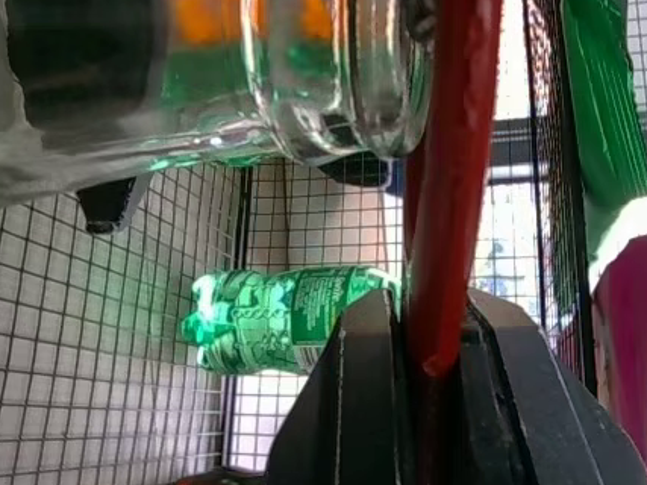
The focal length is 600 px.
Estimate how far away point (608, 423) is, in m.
0.064
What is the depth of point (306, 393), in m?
0.068
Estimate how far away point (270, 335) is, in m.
0.315
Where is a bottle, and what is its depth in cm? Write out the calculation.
Position in the image: (253, 322)
Endpoints: (290, 272), (290, 370)
Span in pixels = 370 - 272 = 98 px
Physical span: about 5.3 cm
Depth = focal length * physical span / span in pixels = 600 * 5.3 / 98 = 32.4 cm
